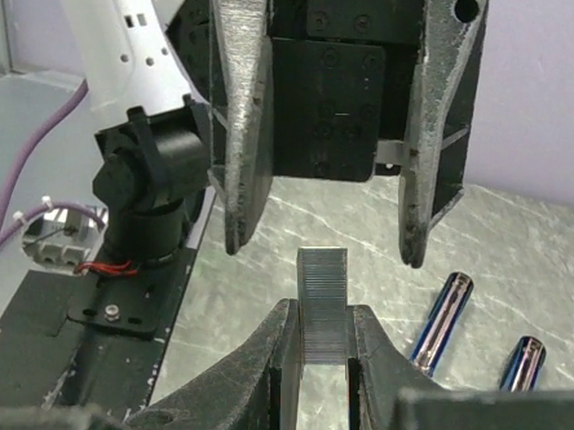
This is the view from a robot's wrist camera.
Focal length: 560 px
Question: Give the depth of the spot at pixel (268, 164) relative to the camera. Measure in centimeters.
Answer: about 19.7 centimeters

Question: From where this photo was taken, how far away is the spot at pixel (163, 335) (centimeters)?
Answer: about 46.6 centimeters

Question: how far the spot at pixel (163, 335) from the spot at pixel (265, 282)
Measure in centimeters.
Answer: about 11.4 centimeters

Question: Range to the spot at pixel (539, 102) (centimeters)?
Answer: about 70.8 centimeters

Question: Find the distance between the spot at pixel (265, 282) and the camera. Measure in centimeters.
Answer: about 53.9 centimeters

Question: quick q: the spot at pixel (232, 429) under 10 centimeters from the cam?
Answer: yes

